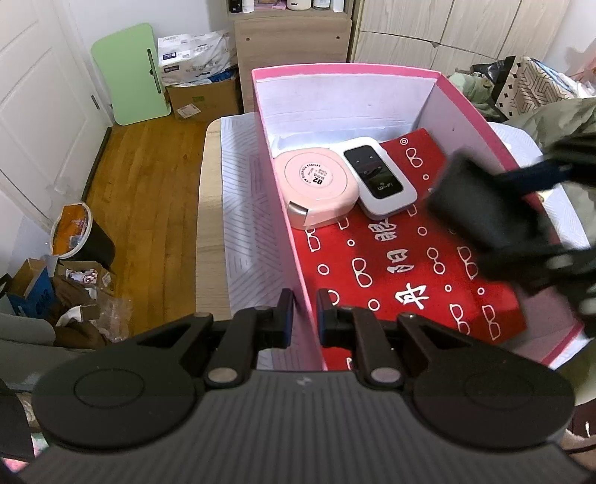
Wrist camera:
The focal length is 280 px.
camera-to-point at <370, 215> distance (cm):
25.2
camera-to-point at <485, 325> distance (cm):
20.0
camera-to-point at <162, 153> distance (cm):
123.6
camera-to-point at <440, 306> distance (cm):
21.4
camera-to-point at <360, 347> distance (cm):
7.3
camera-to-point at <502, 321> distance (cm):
19.5
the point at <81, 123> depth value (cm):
102.3
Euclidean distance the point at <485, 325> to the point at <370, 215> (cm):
15.2
